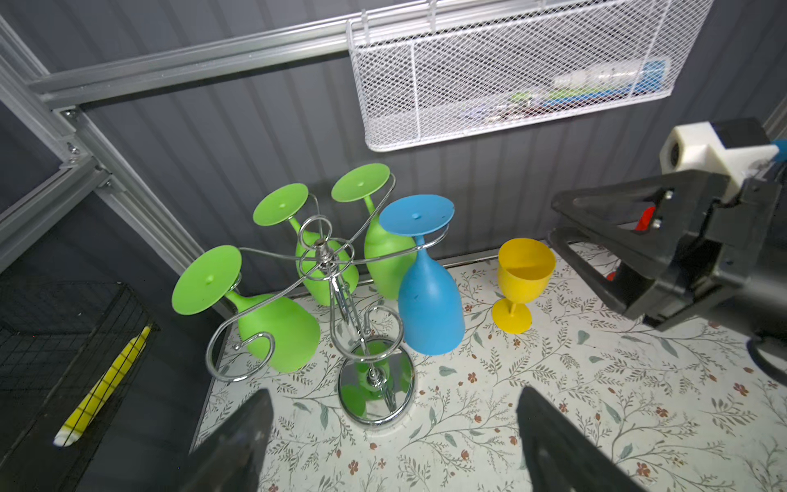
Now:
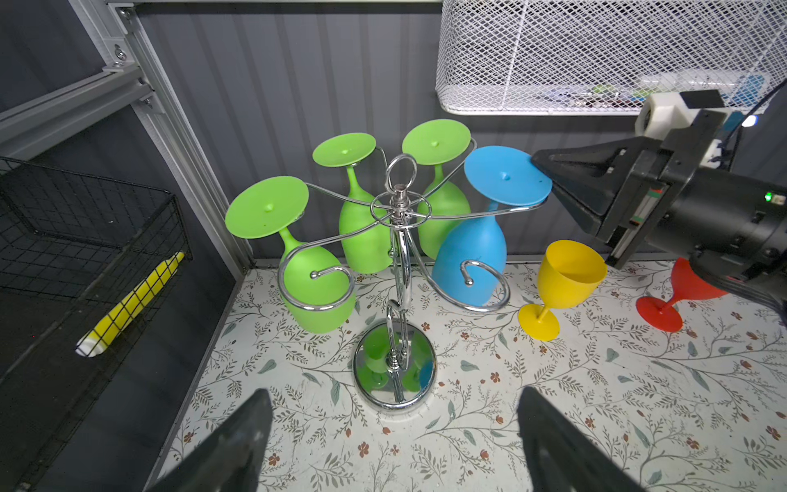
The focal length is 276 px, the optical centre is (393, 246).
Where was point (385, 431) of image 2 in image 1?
[372, 446]
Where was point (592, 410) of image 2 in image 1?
[565, 394]
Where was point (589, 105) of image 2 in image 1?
[503, 119]
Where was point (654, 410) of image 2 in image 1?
[625, 385]
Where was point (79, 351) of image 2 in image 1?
[55, 443]
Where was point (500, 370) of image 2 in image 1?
[476, 370]
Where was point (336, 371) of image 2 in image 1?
[324, 396]
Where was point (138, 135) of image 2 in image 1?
[105, 215]
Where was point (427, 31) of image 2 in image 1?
[346, 72]
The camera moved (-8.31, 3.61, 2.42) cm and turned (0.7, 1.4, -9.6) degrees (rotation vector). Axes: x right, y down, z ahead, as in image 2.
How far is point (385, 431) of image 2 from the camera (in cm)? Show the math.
Match in image 1: (372, 446)
Lens distortion: small, but non-square pixels can throw off triangulation
Depth by eye ≈ 41.8 cm
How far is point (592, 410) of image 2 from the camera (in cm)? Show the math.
Match in image 1: (565, 394)
Lens distortion: small, but non-square pixels can throw off triangulation
Depth by eye ≈ 43.3 cm
